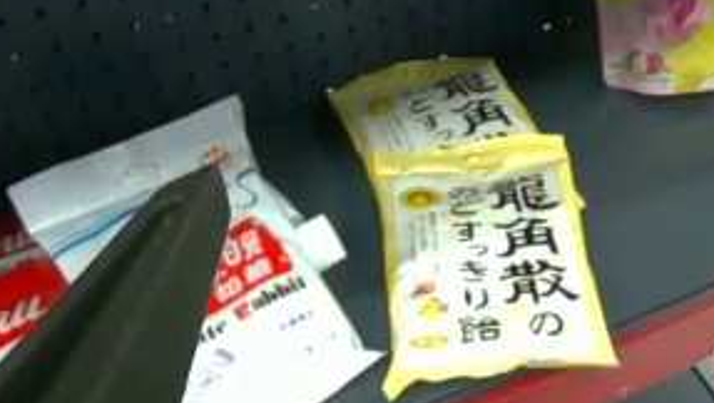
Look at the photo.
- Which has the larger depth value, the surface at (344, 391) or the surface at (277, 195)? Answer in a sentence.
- Seen from the camera, of the surface at (344, 391) and the surface at (277, 195) the further one is the surface at (277, 195).
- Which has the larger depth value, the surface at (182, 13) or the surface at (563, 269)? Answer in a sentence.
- Seen from the camera, of the surface at (182, 13) and the surface at (563, 269) the further one is the surface at (182, 13).
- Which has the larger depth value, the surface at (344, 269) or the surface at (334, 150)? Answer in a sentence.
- Seen from the camera, of the surface at (344, 269) and the surface at (334, 150) the further one is the surface at (334, 150).
